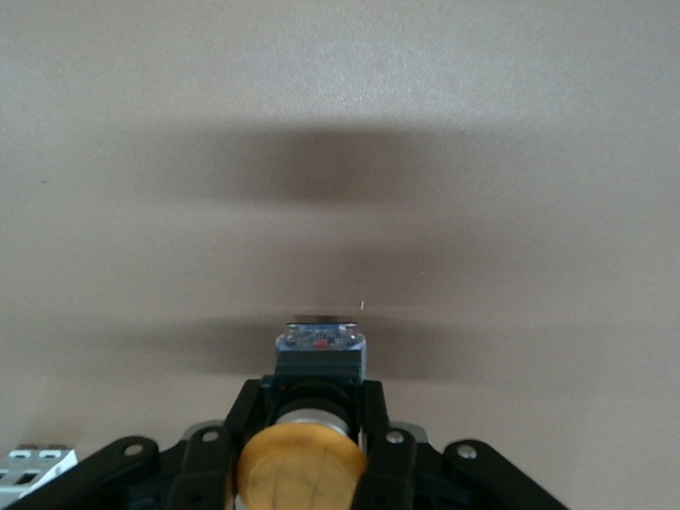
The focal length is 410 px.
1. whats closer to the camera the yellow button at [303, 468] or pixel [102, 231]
The yellow button at [303, 468] is the nearer one.
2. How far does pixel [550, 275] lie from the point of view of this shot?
Pixel [550, 275] sits about 0.182 meters away.
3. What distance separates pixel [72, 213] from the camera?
Close to 0.183 meters.
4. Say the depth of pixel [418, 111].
Roughly 0.164 meters from the viewpoint.
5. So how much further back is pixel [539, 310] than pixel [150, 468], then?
About 0.080 meters.
